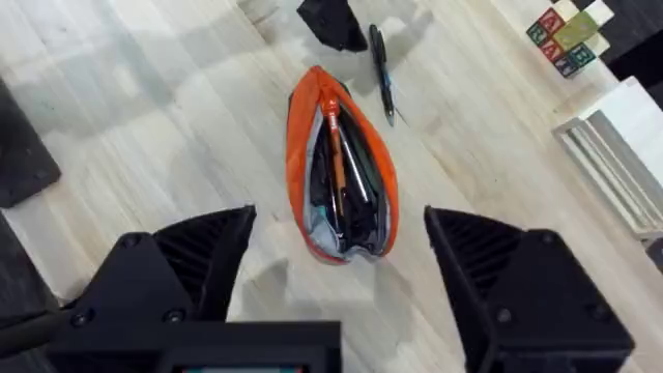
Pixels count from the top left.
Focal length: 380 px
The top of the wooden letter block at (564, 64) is 0.022 m above the work surface.
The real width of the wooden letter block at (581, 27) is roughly 0.033 m.
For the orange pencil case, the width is 0.111 m.
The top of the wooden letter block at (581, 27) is 0.082 m above the work surface.
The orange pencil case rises 0.098 m from the work surface.
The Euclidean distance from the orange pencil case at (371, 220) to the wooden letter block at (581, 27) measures 0.373 m.
